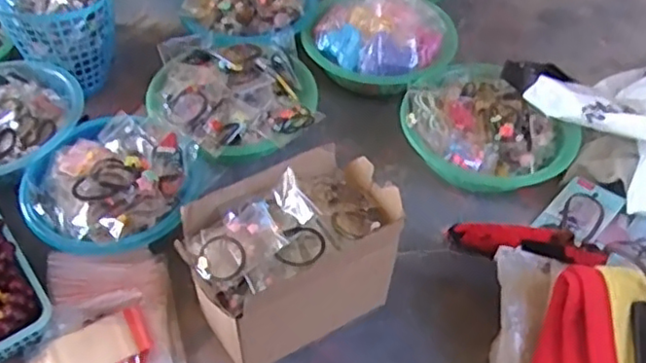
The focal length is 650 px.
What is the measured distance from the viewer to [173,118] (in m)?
0.906

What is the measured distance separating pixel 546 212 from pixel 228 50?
50.8 cm

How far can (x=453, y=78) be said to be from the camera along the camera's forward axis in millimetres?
998

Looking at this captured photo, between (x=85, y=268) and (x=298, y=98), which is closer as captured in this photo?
(x=85, y=268)

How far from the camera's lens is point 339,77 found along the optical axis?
102.1 centimetres

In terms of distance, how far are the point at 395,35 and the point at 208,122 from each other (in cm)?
32.5

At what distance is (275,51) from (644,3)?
29.14 inches

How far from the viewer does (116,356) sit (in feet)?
2.356

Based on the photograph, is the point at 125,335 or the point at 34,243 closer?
the point at 125,335

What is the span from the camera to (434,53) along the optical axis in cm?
102.2

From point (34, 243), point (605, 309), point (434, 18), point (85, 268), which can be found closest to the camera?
point (605, 309)

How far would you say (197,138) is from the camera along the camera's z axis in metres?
0.872

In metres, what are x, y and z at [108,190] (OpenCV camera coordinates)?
(-0.267, 0.011, 0.794)

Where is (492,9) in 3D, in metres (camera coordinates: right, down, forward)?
(0.309, -0.312, 1.242)

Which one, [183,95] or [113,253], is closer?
[113,253]

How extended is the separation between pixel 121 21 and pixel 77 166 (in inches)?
17.89

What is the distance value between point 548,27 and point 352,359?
0.721 metres

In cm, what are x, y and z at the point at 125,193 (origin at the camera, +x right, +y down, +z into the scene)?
(-24.5, 1.5, 79.3)

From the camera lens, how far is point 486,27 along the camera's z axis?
4.025ft

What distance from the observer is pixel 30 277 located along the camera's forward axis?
0.766m

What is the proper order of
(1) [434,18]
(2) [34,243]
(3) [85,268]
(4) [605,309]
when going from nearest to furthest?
(4) [605,309]
(3) [85,268]
(2) [34,243]
(1) [434,18]

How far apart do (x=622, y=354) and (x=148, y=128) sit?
63.8 centimetres

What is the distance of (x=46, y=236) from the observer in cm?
80.4
